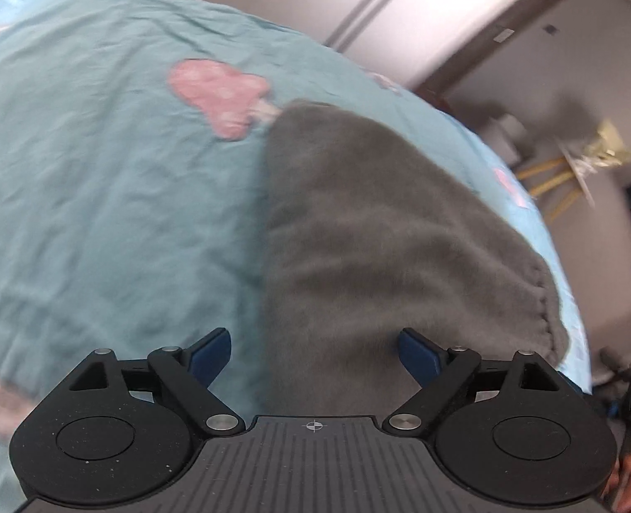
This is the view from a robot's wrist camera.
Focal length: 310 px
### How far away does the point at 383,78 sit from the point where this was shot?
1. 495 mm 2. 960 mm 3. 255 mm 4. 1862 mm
1

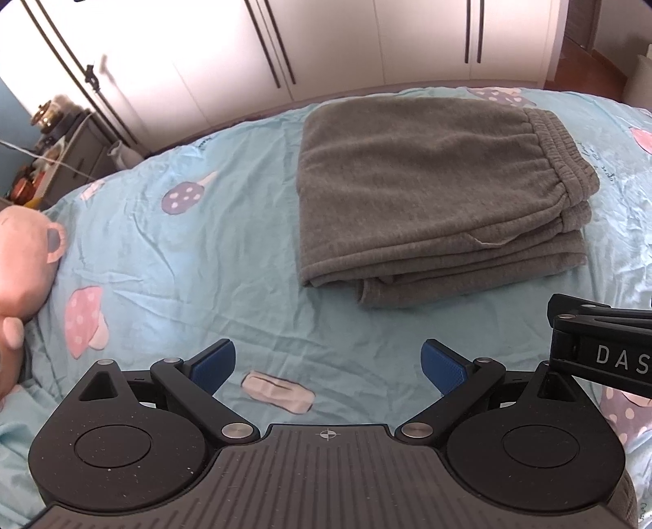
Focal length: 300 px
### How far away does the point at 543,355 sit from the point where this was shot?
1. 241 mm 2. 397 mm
1

